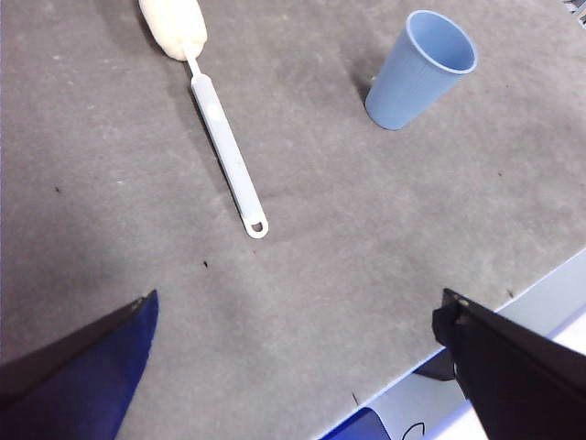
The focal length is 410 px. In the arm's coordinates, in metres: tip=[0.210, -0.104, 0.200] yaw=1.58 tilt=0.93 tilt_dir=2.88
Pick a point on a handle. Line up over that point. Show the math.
Handle: at (253, 215)
Where the gripper would land: (208, 390)
Gap right in the image ≈ 0.021 m
Gap up in the image ≈ 0.141 m
Image right, in the arm's axes = (cos(yaw), sin(yaw)) = (cos(1.58), sin(1.58)) = (-0.009, 1.000)
Image up, in the arm's axes = (-sin(yaw), cos(yaw)) = (-1.000, -0.009)
Move = gap right * image right + gap up * image up = 0.021 * (-0.009, 1.000) + 0.141 * (-1.000, -0.009) = (-0.141, 0.020) m
Target = tip + move = (0.210, -0.104) + (-0.141, 0.020) = (0.069, -0.084) m
Length of the move = sqrt((-0.141)^2 + 0.020^2) = 0.142 m
Lined up already (within 0.02 m)? 0.142 >= 0.02, so no
